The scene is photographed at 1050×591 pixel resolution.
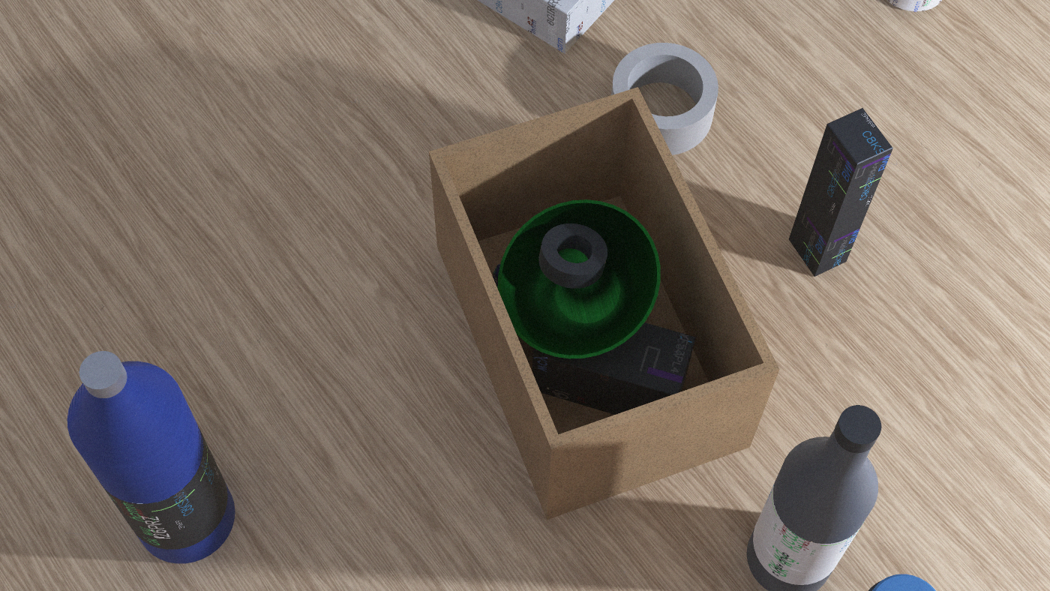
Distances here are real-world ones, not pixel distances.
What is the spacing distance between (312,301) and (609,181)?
31.1 centimetres

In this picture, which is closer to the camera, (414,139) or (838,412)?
(838,412)

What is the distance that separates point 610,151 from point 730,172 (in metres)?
0.161

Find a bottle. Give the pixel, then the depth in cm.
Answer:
(816, 505), 112.3 cm

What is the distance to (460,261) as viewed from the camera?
1.338 m

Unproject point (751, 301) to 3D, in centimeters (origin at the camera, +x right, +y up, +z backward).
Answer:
(21.9, -0.5, -143.4)

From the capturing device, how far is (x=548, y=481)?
1.246m

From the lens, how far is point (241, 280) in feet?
4.723

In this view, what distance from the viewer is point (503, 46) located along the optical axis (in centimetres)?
157.3

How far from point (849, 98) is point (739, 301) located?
15.83 inches

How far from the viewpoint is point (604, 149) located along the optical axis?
1.396 m

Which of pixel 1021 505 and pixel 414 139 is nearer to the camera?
pixel 1021 505

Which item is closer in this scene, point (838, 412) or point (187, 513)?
point (187, 513)

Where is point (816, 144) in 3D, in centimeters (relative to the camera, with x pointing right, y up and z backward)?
(29.8, 15.5, -151.9)

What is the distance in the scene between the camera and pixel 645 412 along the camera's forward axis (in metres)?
1.194

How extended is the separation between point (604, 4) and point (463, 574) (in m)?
0.638

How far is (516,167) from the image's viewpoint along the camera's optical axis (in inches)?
53.79

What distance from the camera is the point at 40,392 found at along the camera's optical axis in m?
1.383
